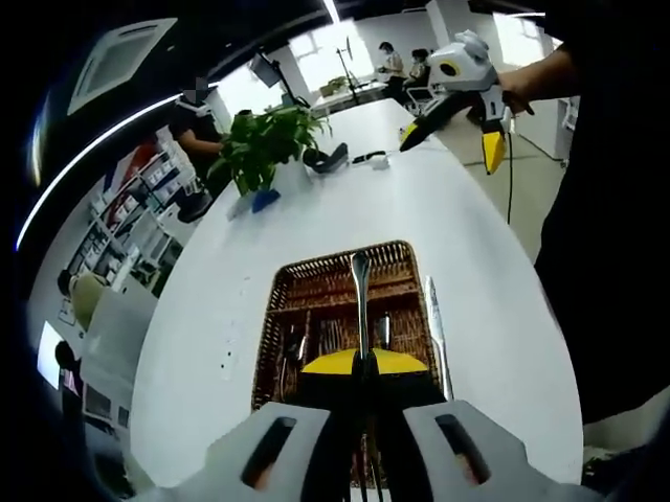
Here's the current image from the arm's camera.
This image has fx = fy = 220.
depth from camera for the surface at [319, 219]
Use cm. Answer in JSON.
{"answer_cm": 56.4}
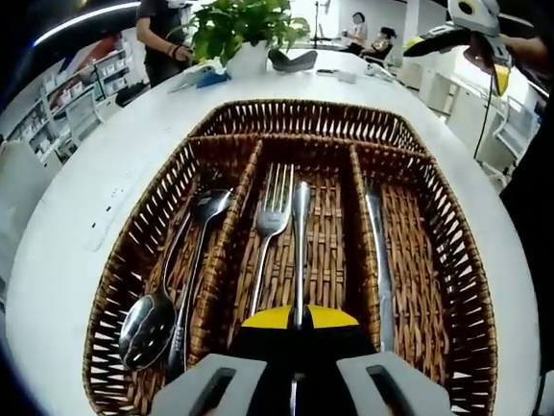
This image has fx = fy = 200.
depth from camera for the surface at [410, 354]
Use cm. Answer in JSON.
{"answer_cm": 8.7}
